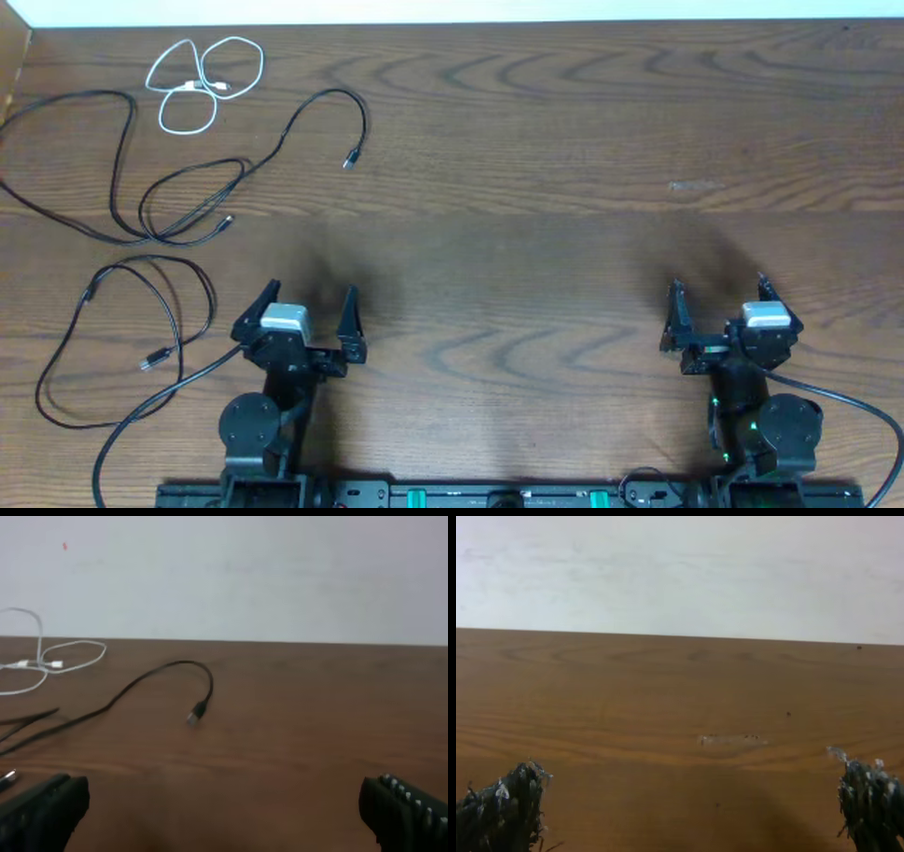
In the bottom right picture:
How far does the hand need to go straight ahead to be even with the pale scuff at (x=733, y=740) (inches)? About 8.9 inches.
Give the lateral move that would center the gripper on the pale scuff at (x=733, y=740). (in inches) 2.3 inches right.
